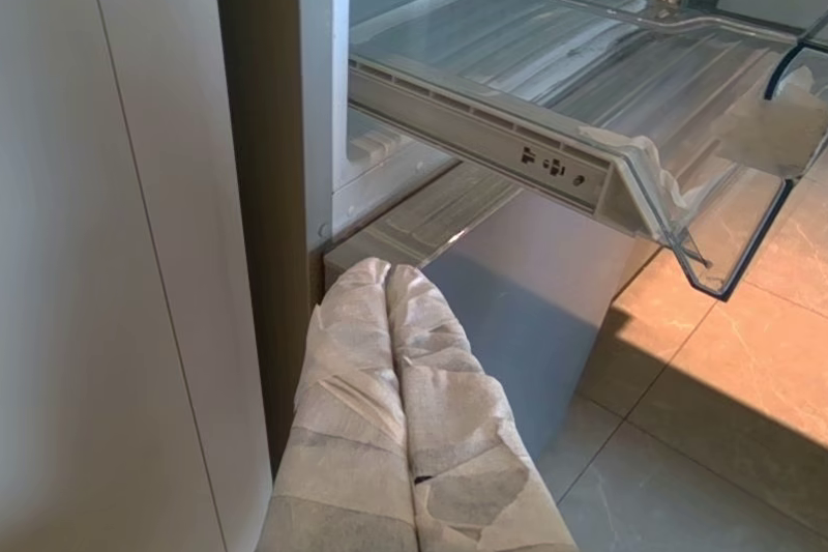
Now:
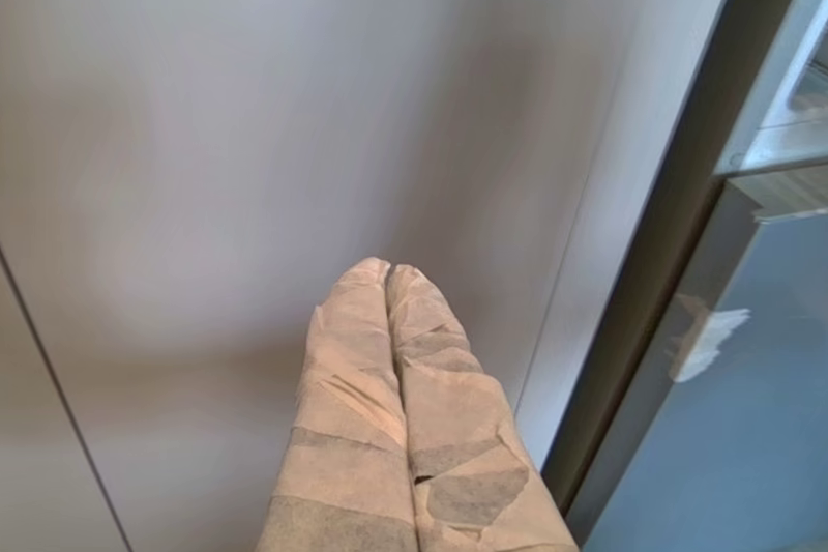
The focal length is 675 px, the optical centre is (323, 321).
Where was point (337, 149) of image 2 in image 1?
[28, 340]
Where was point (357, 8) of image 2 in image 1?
out of view
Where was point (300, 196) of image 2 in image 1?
out of view
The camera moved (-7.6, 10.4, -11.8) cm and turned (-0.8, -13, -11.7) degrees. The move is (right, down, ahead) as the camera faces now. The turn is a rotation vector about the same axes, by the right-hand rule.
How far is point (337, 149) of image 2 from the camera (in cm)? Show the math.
Same point in image 1: (28, 340)
Lens distortion: small
Without the rotation = (28, 340) rotated by (0.8, 13, 11.7) degrees = (199, 288)
Parallax in y = 288 − 149 = 139 px
Pixels from centre = 288 − 321 = -33 px
Depth = (focal length × move down − pixels from centre × move ahead) / parallax = (675 × 10.4 − (-33) × (-11.8)) / 139 = (7020 − 389.4) / 139 = 6630.6 / 139 = 47.7 cm
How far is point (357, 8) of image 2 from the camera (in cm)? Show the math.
Same point in image 1: out of view, so can't triangulate
Depth by eye ≈ 41.2 cm
